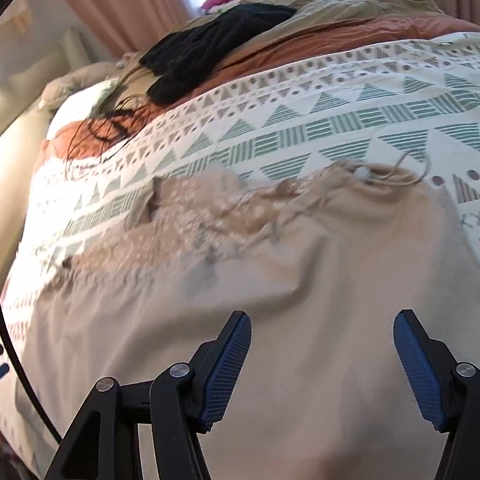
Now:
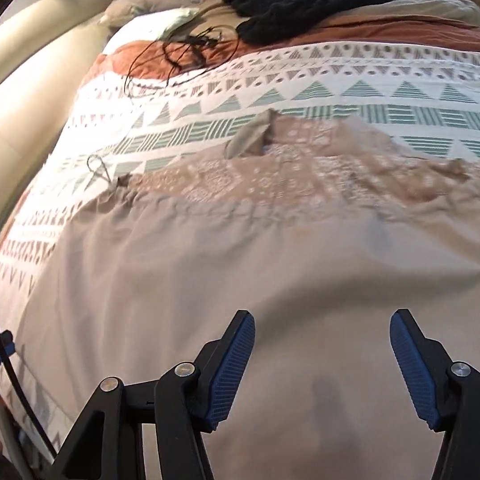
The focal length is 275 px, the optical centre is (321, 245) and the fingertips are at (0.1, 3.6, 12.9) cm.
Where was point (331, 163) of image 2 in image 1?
[188, 217]
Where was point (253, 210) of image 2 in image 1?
[138, 273]
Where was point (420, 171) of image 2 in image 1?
[252, 203]
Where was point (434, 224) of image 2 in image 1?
[257, 254]
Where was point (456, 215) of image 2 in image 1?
[279, 239]
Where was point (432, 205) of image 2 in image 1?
[260, 234]
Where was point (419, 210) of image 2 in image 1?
[251, 242]
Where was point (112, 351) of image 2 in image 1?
[66, 392]
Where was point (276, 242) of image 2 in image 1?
[147, 297]
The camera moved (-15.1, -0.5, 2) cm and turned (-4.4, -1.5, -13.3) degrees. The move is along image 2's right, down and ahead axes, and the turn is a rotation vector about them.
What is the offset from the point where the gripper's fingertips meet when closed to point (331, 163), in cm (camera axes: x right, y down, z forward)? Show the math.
Match in image 1: (188, 217)
Lens distortion: too large to triangulate
Depth ≈ 28.6 cm
Right of the camera ≈ 1.1 cm
Down from the camera ≈ -8.8 cm
From the fingertips = (right, down, depth) - fingertips = (1.1, -8.8, 28.6) - (0.1, 3.6, 12.9) = (1.0, -12.4, 15.7) cm
Between the fingers? no
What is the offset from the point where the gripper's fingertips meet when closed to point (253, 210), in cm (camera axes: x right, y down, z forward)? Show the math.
Match in image 1: (138, 273)
Lens distortion: too large to triangulate
Depth ≈ 28.1 cm
Right of the camera ≈ -7.1 cm
Down from the camera ≈ -3.7 cm
From the fingertips = (right, down, depth) - fingertips = (-7.1, -3.7, 28.1) - (0.1, 3.6, 12.9) = (-7.2, -7.3, 15.2) cm
Between the fingers? no
